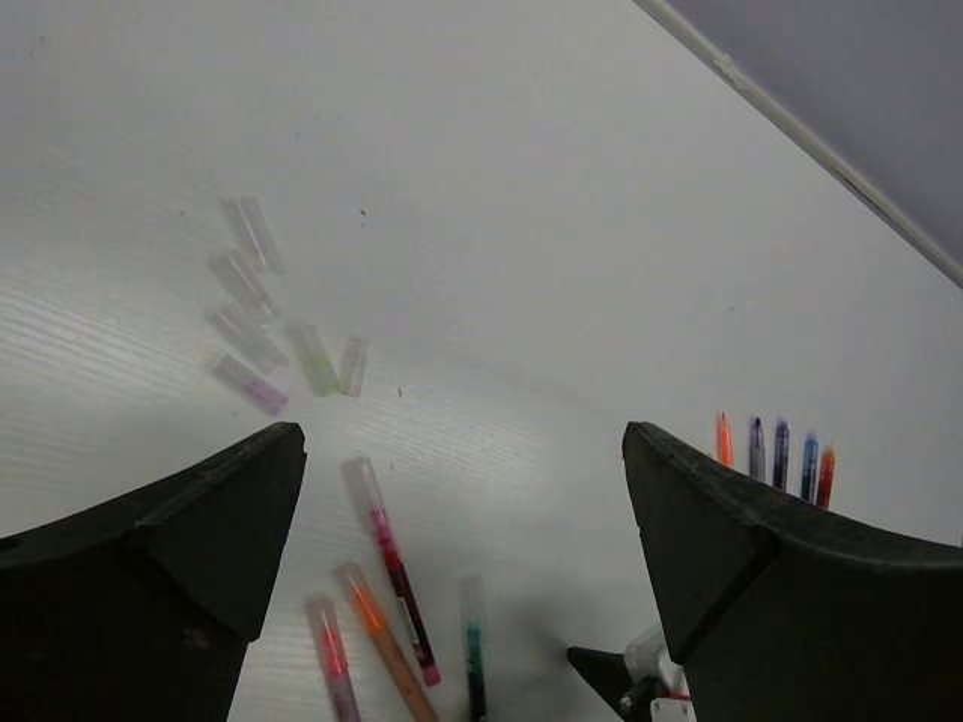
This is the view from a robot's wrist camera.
how far sideways is the orange pen at [369, 612] from the tool tip
a) 5.9 centimetres to the left
b) 5.9 centimetres to the right
a
How much space is there between your fingertips and the pink pen at [322, 620]?
a) 11.2 centimetres
b) 2.9 centimetres
c) 22.1 centimetres
d) 5.7 centimetres
c
How far is the orange pen at [369, 612] beyond where the jaws currently end, along the gripper axis?
1.9 centimetres
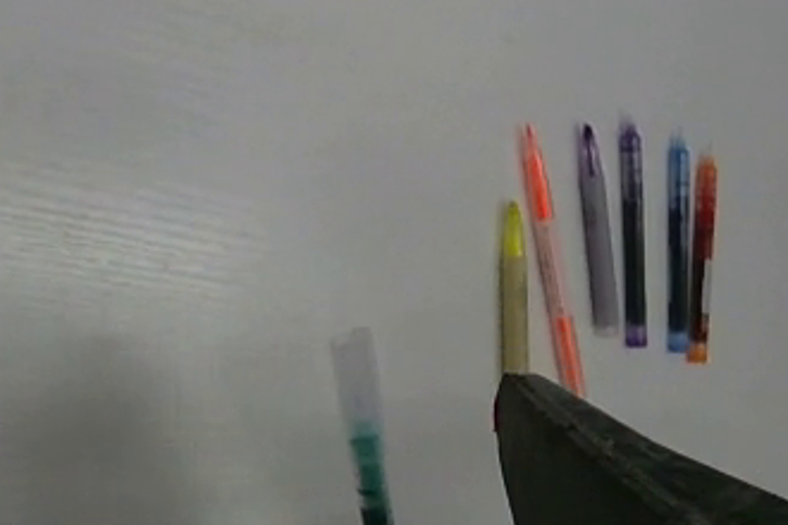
how far sideways is the orange pen at [538, 189] from the tool tip
a) 12.8 centimetres to the left
b) 12.8 centimetres to the right
b
How much space is there between your fingertips and the blue pen at [676, 144]?
a) 42.8 centimetres
b) 71.4 centimetres
c) 119.3 centimetres
d) 199.3 centimetres
a
How far is the orange pen at [538, 189] beyond where the jaws currently end, along the gripper axis?
a) 22.6 centimetres
b) 12.9 centimetres
c) 7.4 centimetres
d) 39.5 centimetres
a
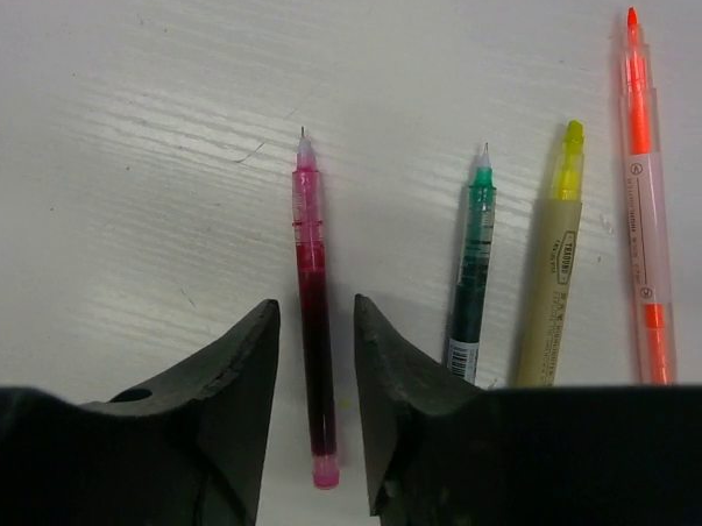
how far sideways is the pale pink cap at [325, 464] from the tool tip
0.3 centimetres to the right
How much space is there between your fingertips and the orange pen at [644, 173]?
a) 11.3 centimetres
b) 16.1 centimetres
c) 22.7 centimetres
a
How far is the pink pen at [307, 206] beyond where the jaws currently end, along the gripper axis?
a) 4.9 centimetres
b) 2.8 centimetres
b
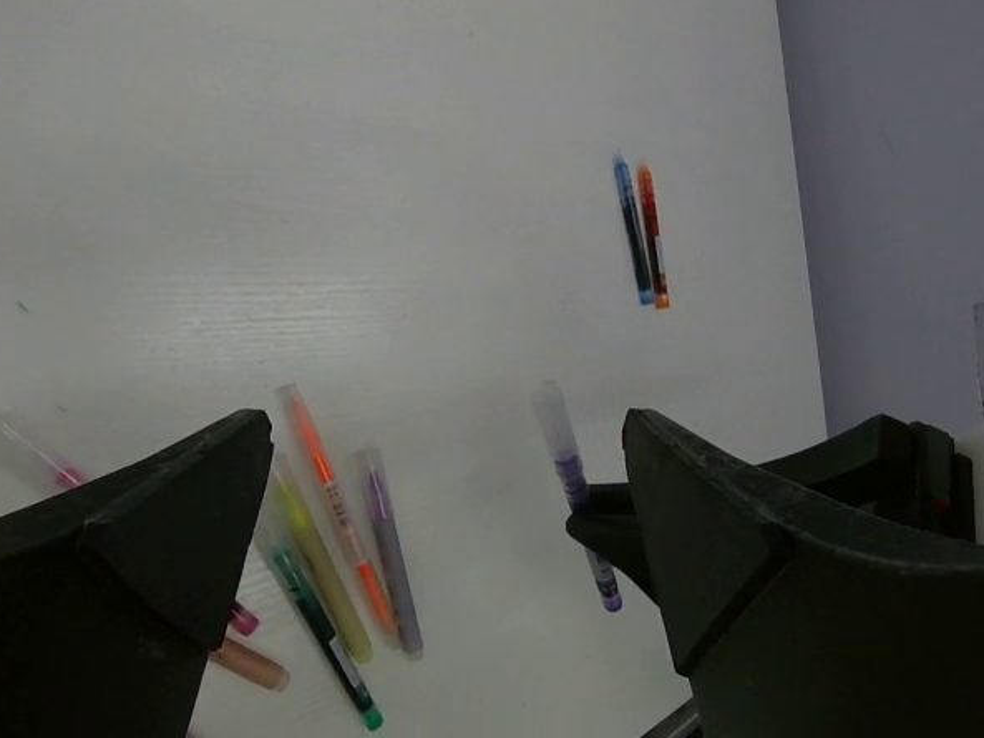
how far sideways is the orange pen at [294, 410] from the tool tip
a) 8.1 centimetres to the left
b) 8.1 centimetres to the right
a
How much space is there between your fingertips and the blue pen at [623, 174]?
a) 145.4 centimetres
b) 94.7 centimetres
c) 40.2 centimetres
d) 61.7 centimetres
c
How far is the orange pen at [294, 410] beyond where the jaws currently end, along the gripper axis?
a) 9.8 centimetres
b) 16.5 centimetres
a
